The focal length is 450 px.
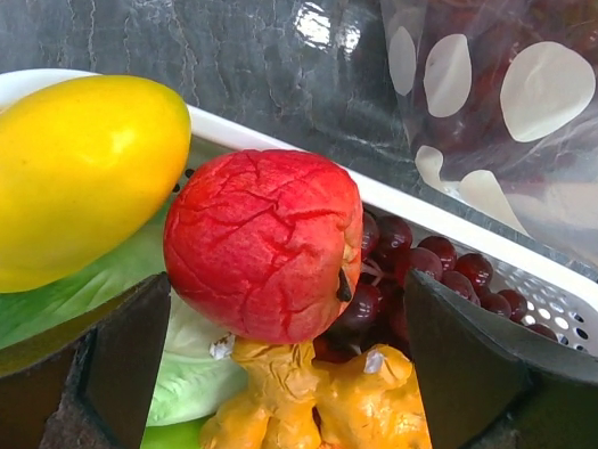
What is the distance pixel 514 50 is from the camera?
134 millimetres

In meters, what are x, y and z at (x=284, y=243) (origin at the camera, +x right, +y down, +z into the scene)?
(-0.004, 0.006, 0.131)

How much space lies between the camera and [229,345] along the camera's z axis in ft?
0.568

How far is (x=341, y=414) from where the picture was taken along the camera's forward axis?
185mm

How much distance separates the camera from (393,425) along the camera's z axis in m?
0.189

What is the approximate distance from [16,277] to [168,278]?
2.01 inches

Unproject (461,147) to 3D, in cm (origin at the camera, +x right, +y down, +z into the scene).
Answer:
(5.7, -2.7, 15.8)

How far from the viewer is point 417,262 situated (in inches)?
7.61

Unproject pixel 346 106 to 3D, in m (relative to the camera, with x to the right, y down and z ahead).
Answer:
(0.027, -0.067, 0.255)

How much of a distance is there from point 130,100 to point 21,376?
0.082 meters

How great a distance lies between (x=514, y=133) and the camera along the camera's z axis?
0.135m

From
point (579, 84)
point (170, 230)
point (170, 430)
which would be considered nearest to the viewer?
point (579, 84)

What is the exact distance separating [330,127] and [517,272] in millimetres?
127

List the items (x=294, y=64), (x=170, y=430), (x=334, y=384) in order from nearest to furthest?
(x=334, y=384) → (x=170, y=430) → (x=294, y=64)

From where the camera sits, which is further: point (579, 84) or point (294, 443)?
point (294, 443)

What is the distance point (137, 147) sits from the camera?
0.126m

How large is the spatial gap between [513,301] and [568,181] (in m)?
0.168

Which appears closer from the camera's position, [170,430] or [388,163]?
[170,430]

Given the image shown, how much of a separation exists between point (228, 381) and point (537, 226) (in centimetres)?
13.5

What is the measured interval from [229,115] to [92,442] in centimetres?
18.9

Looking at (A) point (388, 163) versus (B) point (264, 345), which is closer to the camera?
(B) point (264, 345)

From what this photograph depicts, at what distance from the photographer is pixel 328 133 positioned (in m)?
0.258

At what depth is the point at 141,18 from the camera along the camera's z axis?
0.226 metres
